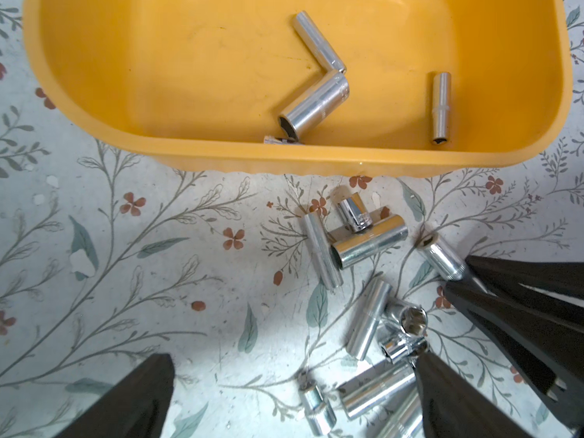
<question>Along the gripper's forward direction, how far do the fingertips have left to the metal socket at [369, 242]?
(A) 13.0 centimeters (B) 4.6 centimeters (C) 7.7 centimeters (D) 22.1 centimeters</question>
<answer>(C) 7.7 centimeters</answer>
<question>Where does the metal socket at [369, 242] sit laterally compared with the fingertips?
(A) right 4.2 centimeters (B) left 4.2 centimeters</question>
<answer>(A) right 4.2 centimeters</answer>
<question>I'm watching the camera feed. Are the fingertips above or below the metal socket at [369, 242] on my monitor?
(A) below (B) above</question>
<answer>(A) below</answer>
